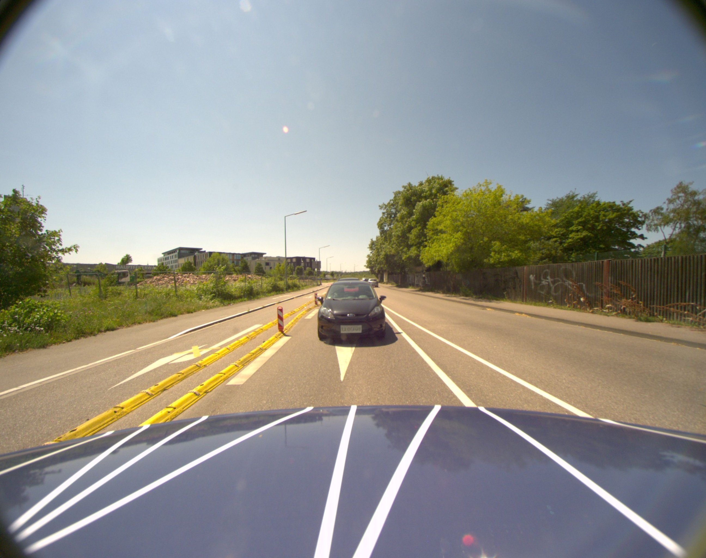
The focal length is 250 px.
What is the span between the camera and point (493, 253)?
58.3 ft

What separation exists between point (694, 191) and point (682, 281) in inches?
2725

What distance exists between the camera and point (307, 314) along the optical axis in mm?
11465

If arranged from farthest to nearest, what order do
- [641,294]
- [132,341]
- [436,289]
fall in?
[436,289]
[641,294]
[132,341]

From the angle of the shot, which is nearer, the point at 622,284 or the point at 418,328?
the point at 418,328

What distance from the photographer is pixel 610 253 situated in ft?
150

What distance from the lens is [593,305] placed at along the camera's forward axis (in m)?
9.99

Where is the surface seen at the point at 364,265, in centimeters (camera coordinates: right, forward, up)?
(282, 6926, 457)

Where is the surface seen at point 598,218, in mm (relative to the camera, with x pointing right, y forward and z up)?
(46331, 47096, 11918)

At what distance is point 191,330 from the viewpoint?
26.8 ft

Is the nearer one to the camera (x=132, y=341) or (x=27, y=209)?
(x=132, y=341)

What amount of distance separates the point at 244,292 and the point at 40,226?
375 inches

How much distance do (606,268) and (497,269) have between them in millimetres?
6397

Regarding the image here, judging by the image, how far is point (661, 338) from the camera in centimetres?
637

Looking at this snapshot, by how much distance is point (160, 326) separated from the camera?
8.71 metres

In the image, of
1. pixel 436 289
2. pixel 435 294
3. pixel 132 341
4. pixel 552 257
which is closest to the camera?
pixel 132 341

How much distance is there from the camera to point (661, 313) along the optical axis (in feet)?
25.5

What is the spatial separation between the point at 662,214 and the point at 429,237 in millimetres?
63062

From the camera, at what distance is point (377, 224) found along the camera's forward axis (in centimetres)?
3976

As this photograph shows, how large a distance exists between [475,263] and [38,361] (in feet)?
67.3

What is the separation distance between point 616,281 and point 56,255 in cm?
2366

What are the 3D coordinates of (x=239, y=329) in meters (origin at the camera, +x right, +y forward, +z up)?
(-3.96, 8.50, -1.63)

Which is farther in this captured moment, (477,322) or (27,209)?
(27,209)
